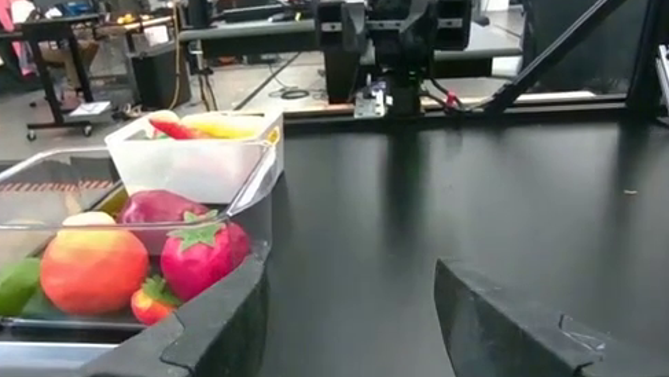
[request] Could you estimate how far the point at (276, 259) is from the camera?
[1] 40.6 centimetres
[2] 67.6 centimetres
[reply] [1] 40.6 centimetres
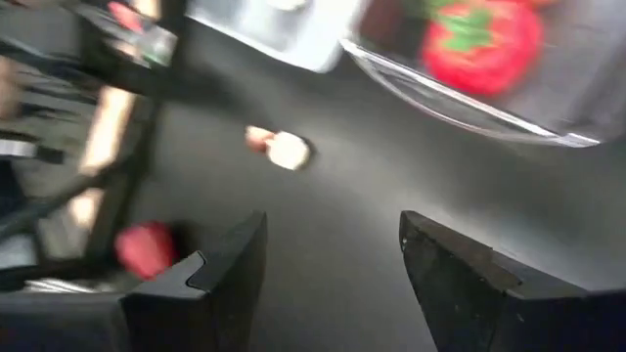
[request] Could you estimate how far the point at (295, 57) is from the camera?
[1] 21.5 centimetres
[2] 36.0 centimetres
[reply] [2] 36.0 centimetres
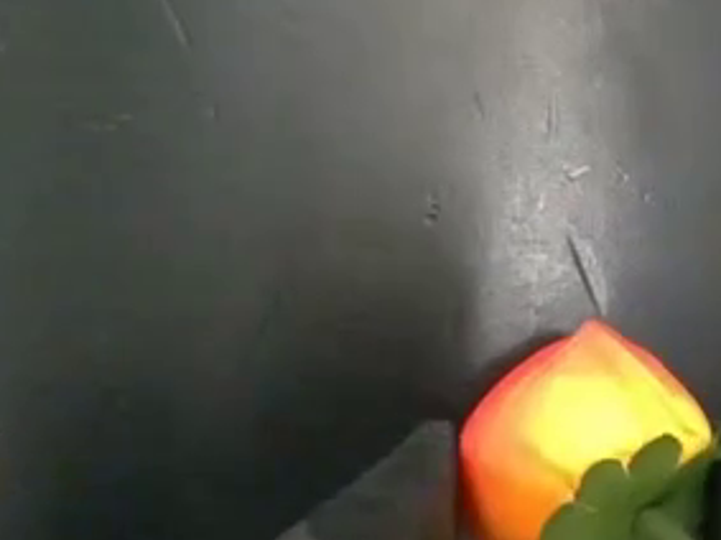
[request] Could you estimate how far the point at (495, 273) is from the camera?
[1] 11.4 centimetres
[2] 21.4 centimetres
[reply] [1] 11.4 centimetres
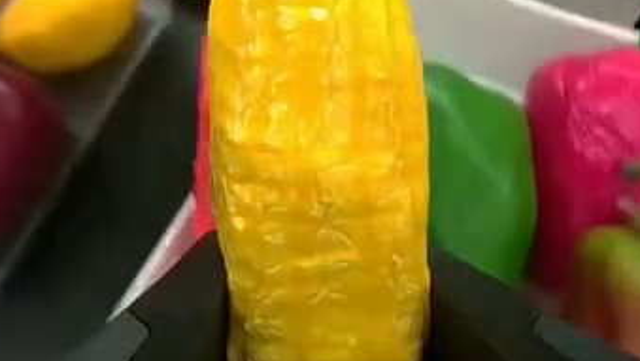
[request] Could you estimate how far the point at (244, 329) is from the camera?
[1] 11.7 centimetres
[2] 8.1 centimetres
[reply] [2] 8.1 centimetres
